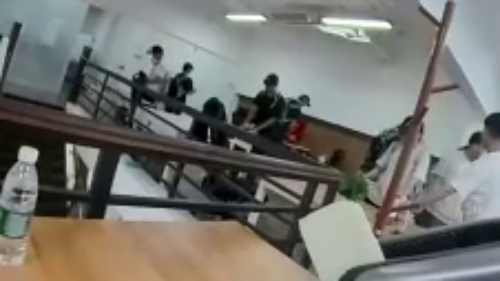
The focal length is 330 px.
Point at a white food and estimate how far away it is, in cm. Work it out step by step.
Location: (339, 242)
Edges: (311, 255), (371, 223)
Span in the image = sqrt((371 - 311)^2 + (255 - 223)^2) = 68 px
Actual span: about 2.6 cm
Depth = focal length * actual span / span in the image = 330 * 2.6 / 68 = 12.6 cm
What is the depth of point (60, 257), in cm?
59.2
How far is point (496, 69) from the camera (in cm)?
367.0
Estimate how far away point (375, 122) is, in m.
4.928
